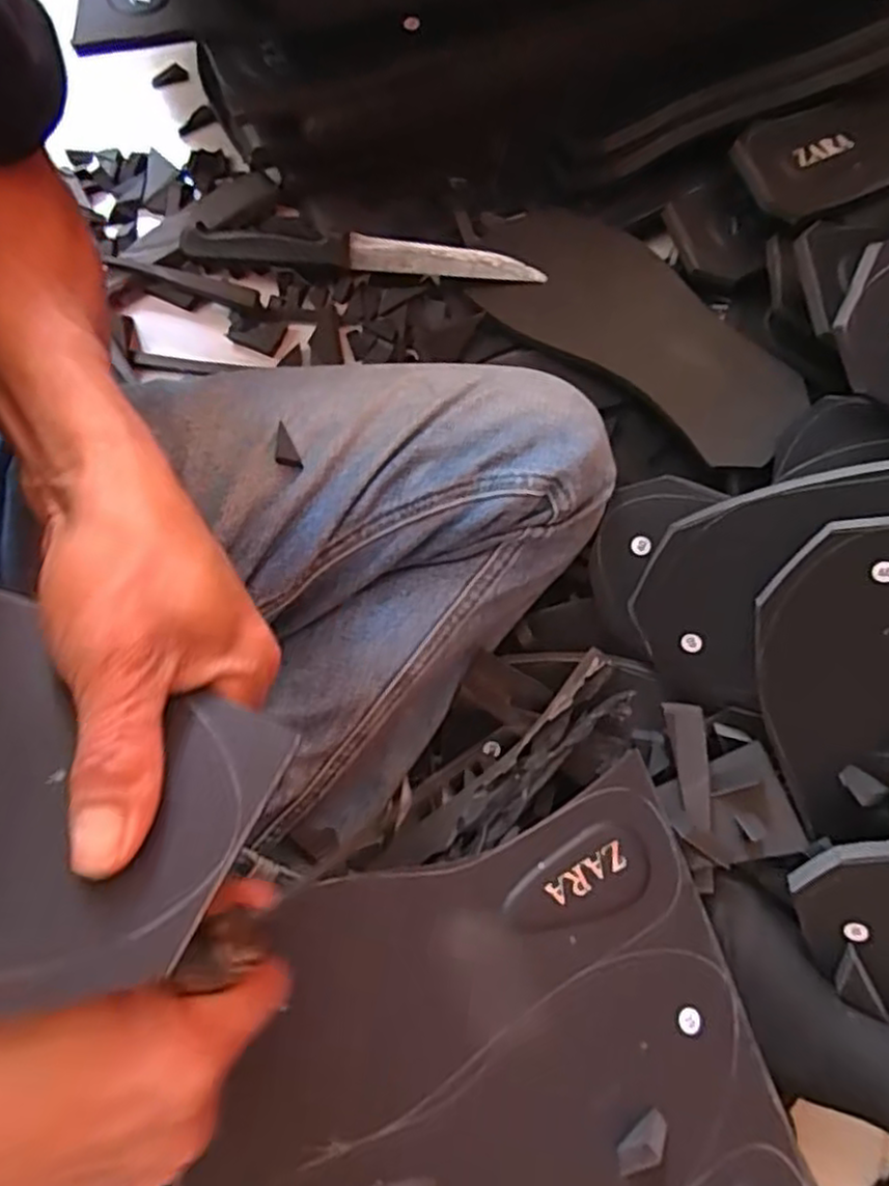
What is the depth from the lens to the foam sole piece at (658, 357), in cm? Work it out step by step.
Opposite edges: (483, 223), (786, 429)
Actual size parallel to the image plane ≈ 24.1 cm
Apparent size = √((786 - 483)² + (429 - 223)²) = 366 px
Focal length ≈ 740 px
Distance = focal length · actual size / apparent size = 740 · 24.1 / 366 = 48.7 cm
